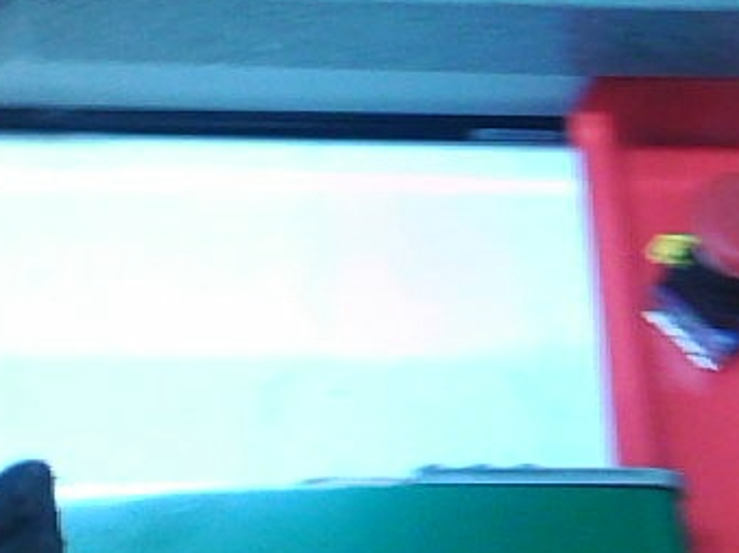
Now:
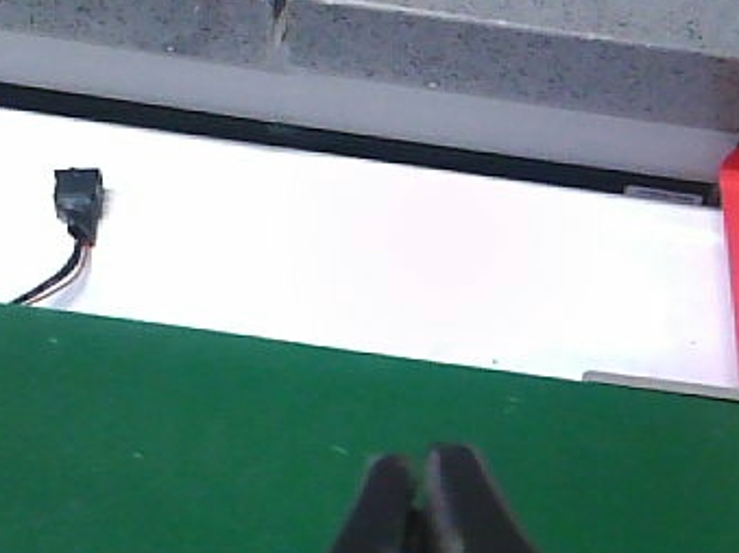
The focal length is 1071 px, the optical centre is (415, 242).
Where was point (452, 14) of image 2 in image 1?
out of view
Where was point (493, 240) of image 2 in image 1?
[319, 231]
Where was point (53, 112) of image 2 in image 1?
out of view
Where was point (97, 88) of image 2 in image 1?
out of view
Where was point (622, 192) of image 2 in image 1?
[466, 139]
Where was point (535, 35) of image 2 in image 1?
[322, 4]
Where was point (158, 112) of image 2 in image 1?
out of view
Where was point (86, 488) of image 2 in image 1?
out of view
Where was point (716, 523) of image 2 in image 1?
out of view
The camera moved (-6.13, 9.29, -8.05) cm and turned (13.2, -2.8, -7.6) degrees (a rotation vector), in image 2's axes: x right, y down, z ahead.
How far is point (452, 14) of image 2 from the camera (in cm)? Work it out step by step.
Match in image 1: out of view, so can't triangulate
Depth by eye ≈ 47.4 cm
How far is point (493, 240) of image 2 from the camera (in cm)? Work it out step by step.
Match in image 1: (319, 231)
Lens distortion: small
With the camera's turn undone = (319, 231) rotated by (-13.2, 2.8, 7.6) degrees = (356, 471)
Shift in y = 471 - 240 = 231 px
Pixels from centre = 471 - 242 = 229 px
Depth = (focal length × move down - pixels from centre × move ahead) / shift = (1071 × 9.29 - 229 × (-8.05)) / 231 = (9949.59 - (-1843.45)) / 231 = 11793.04 / 231 = 51.1 cm
